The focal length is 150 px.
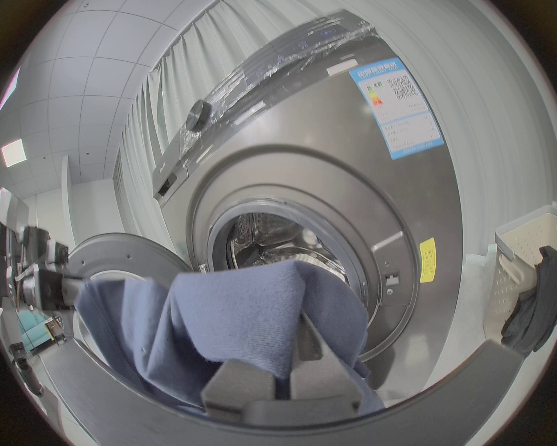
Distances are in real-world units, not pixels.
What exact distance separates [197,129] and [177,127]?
124.4cm

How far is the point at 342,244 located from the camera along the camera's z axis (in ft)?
0.575

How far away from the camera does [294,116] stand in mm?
156

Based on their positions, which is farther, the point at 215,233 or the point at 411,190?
the point at 215,233

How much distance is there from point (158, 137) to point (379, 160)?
5.638 feet

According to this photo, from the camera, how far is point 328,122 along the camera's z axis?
0.143 meters

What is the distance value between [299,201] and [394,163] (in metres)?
0.120

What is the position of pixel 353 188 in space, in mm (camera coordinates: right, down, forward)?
(83, -37, 155)

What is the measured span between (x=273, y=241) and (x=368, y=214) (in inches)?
18.06

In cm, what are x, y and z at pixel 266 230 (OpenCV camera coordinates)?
(-4.9, 3.4, 60.0)

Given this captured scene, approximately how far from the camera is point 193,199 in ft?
0.931

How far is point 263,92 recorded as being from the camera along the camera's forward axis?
159mm

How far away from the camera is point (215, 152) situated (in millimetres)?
221

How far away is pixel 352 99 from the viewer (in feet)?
0.404

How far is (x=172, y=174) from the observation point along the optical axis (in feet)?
0.942

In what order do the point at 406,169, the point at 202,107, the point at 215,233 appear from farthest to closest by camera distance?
1. the point at 215,233
2. the point at 202,107
3. the point at 406,169

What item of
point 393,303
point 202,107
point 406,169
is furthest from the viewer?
point 202,107

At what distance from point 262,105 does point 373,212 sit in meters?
0.191

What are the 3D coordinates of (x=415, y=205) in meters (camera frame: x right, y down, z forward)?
(0.144, -0.018, 0.124)

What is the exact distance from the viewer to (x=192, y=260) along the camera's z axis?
352 millimetres

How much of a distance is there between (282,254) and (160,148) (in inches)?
57.70

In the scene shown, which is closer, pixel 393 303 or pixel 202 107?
pixel 393 303

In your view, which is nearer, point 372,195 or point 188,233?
point 372,195
